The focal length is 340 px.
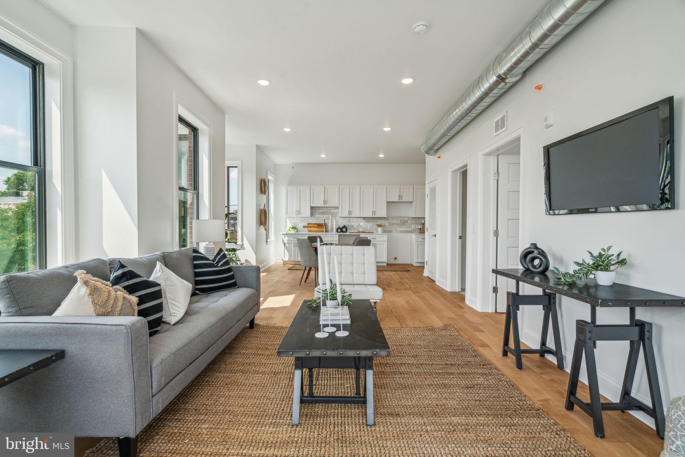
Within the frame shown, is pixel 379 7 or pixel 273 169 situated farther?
pixel 273 169

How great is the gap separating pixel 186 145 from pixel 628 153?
433cm

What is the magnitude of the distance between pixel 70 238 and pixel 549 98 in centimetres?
404

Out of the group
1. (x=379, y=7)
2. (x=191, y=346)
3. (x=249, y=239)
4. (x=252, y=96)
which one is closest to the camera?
(x=191, y=346)

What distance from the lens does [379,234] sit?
28.5ft

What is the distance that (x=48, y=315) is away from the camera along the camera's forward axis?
162cm

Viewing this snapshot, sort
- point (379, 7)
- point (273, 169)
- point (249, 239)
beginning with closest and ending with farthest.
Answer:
point (379, 7) < point (249, 239) < point (273, 169)

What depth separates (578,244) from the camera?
7.89 feet

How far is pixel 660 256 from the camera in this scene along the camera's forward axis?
5.80 feet

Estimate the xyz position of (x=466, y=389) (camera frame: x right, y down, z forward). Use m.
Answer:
(0.82, 1.07, 2.24)

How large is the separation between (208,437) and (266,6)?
284 centimetres

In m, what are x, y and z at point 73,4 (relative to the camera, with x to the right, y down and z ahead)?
(-2.02, -1.68, 2.53)

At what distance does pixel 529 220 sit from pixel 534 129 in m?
0.80

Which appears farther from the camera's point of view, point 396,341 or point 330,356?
point 396,341

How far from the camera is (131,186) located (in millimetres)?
2832

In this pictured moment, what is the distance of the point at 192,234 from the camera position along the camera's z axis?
13.9 ft

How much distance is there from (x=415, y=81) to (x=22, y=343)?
3.85 metres

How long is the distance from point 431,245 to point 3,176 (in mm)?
6080

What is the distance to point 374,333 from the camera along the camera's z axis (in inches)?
79.4

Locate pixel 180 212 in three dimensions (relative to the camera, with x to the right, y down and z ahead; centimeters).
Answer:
(-191, -18, 397)

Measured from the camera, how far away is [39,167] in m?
2.55

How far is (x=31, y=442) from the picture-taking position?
1481 mm

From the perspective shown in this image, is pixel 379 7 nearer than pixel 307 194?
Yes
